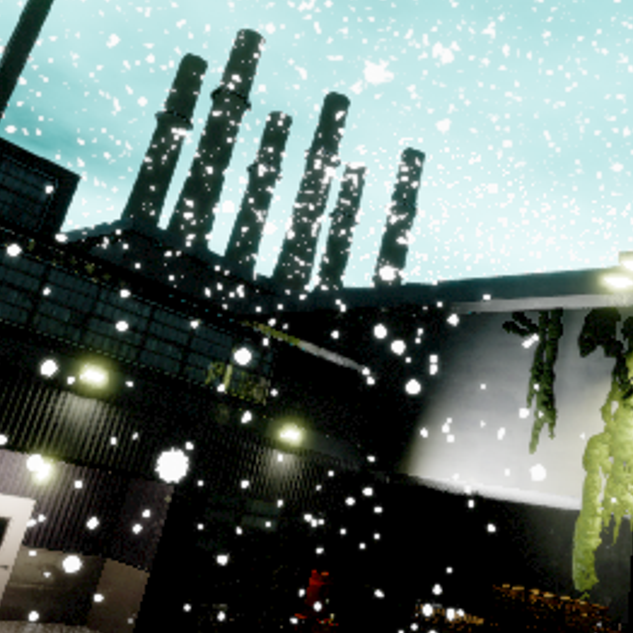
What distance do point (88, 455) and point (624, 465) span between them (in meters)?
12.5

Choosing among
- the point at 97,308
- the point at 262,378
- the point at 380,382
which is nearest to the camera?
the point at 97,308

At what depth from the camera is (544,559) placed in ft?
78.9

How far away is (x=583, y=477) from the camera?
19.6m

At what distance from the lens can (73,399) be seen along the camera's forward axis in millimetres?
17914

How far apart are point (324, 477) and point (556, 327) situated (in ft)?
25.4

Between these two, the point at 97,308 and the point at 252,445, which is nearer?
the point at 97,308

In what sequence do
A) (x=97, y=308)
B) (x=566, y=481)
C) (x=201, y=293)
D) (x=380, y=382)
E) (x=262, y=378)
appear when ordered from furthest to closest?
1. (x=201, y=293)
2. (x=380, y=382)
3. (x=262, y=378)
4. (x=566, y=481)
5. (x=97, y=308)

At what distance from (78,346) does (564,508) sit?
49.9 feet

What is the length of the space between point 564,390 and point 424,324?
5.77m

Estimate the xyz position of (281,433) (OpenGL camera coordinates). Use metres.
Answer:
(-0.78, -2.99, -21.67)

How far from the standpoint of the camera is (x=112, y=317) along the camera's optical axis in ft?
61.2

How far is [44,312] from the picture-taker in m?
17.6

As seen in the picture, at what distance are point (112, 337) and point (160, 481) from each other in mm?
3457

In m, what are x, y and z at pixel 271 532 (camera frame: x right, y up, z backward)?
(-0.99, -5.50, -21.62)

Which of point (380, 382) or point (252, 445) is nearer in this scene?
point (252, 445)

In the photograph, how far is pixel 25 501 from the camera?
19.4 metres

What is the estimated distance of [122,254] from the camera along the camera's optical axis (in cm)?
4176

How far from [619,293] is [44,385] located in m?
13.7

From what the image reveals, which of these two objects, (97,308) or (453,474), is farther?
(453,474)

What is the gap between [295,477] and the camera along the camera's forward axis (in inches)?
866

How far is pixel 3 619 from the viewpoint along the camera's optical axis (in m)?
19.1

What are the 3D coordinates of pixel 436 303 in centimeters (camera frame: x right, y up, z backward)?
(380, 50, -2370)
